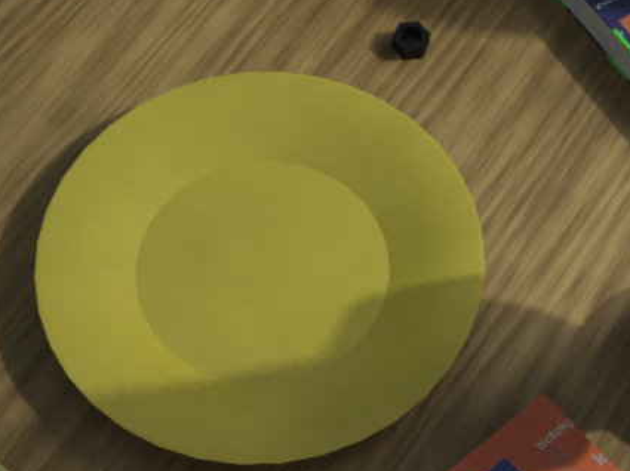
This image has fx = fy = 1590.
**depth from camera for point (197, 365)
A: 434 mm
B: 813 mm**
B

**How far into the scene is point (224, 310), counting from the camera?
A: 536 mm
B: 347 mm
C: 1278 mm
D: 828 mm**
D

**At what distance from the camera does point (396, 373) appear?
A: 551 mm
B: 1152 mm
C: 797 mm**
C

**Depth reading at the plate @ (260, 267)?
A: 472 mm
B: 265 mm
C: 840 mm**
C

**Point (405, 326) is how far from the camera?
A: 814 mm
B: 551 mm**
A

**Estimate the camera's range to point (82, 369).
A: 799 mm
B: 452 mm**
A

